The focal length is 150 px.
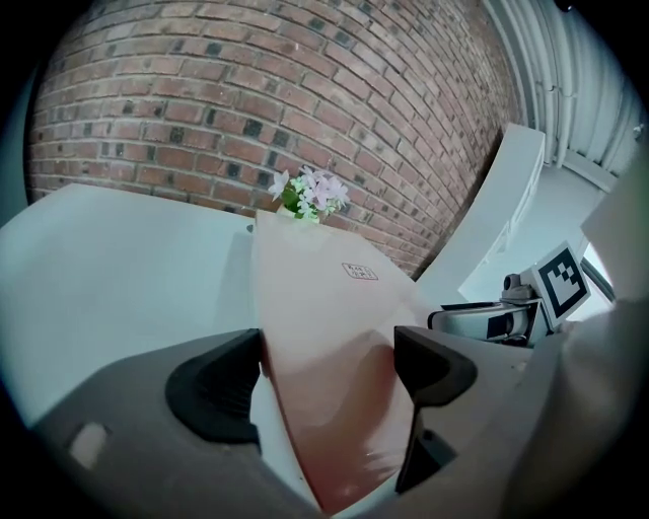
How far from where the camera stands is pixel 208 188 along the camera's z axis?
1.083 ft

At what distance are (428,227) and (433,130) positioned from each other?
0.505 m

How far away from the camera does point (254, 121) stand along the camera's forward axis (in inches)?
10.92

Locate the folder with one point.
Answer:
(334,303)

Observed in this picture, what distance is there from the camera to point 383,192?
532mm

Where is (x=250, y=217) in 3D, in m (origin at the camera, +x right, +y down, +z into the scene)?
(-0.227, -0.118, 0.425)

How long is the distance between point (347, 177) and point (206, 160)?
1.331ft

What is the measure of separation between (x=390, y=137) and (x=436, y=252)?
0.908 meters

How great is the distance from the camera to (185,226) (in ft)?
0.835

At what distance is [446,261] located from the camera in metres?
0.813

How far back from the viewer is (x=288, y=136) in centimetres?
32.9

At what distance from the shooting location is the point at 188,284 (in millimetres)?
175

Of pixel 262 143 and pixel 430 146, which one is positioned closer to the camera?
pixel 262 143

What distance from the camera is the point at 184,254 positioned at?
0.680ft

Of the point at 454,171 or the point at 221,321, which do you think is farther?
the point at 454,171

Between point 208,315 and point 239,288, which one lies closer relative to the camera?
point 208,315

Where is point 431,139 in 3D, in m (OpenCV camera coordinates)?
(0.415, -0.465, 0.444)

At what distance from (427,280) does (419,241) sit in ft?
0.963
